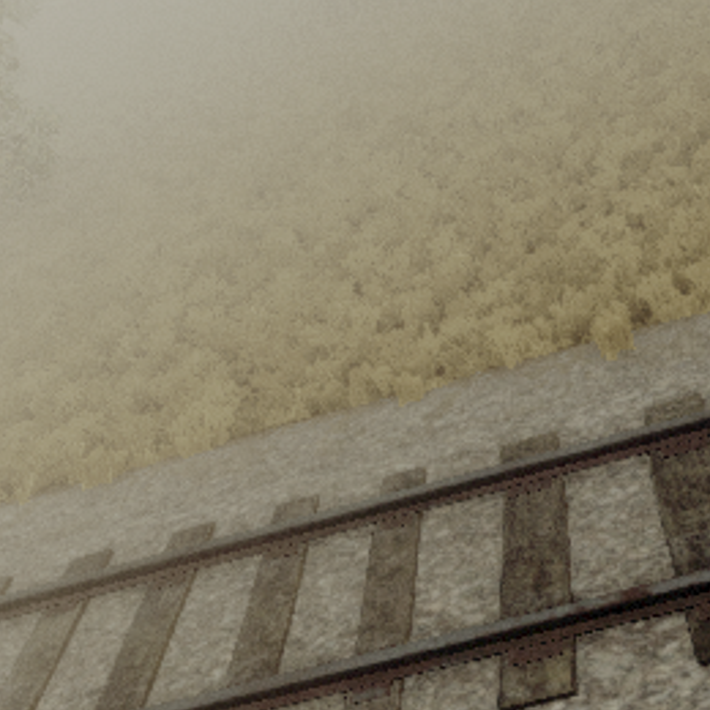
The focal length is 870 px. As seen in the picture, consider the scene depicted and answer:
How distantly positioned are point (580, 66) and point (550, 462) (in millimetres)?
11702

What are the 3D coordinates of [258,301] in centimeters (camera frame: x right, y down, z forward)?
(-138, -91, 1399)

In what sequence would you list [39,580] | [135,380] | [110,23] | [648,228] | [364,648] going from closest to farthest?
[364,648] → [39,580] → [648,228] → [135,380] → [110,23]

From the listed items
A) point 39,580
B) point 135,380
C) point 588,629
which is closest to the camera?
point 588,629

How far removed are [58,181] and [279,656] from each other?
17.6 metres

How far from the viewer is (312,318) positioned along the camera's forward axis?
13239 mm

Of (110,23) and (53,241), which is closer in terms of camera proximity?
(53,241)

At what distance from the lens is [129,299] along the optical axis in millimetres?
16443

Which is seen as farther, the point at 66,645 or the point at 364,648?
the point at 66,645

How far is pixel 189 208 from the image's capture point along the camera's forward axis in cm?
1874

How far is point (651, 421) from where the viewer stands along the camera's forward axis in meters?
7.81

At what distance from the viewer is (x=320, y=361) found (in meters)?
11.8

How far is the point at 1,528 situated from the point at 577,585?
702 centimetres

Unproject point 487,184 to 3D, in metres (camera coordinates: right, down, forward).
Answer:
(2.19, -2.84, 14.30)

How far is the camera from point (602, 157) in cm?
1285

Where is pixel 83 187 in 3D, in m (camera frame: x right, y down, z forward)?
(-6.27, -4.16, 22.10)

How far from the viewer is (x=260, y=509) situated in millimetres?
9388

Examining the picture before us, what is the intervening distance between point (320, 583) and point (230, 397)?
3927 mm

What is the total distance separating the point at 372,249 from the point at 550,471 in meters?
6.10

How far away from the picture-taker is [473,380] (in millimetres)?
9929

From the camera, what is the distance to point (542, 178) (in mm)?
13224

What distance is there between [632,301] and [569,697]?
16.8 ft

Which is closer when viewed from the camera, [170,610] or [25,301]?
[170,610]
